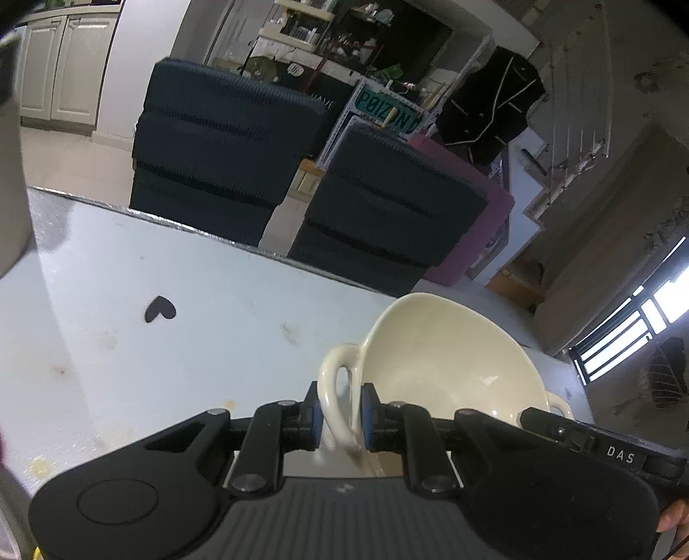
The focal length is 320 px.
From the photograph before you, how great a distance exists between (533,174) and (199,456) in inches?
88.43

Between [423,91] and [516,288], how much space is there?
1.80m

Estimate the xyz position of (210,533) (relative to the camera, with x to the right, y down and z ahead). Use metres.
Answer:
(-0.023, 0.038, 0.042)

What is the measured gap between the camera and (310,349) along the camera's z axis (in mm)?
314

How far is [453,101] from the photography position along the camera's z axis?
4.439ft

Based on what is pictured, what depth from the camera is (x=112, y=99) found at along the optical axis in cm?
119.2

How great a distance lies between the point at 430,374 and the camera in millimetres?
222

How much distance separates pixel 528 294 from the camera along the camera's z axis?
2.56 meters

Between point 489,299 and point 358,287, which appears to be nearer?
point 358,287

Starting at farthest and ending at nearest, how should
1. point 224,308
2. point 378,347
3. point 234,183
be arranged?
point 234,183 > point 224,308 > point 378,347

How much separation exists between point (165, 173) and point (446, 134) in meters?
1.48

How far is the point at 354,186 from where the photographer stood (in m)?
0.66

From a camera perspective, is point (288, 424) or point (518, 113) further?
point (518, 113)

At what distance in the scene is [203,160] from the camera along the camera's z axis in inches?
23.03

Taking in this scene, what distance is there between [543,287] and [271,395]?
3.09m

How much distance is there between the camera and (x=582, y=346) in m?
2.23

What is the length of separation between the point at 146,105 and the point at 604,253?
3.04 meters

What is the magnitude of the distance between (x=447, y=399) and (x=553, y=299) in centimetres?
293.0

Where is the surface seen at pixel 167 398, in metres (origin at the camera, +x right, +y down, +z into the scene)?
(-0.138, 0.066, 0.217)

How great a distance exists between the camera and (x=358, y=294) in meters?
0.40

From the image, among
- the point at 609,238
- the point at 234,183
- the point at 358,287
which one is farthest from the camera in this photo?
the point at 609,238

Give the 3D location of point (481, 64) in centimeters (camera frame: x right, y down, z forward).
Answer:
(71.5, -130.2, 118.5)

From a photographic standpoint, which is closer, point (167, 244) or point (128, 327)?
point (128, 327)
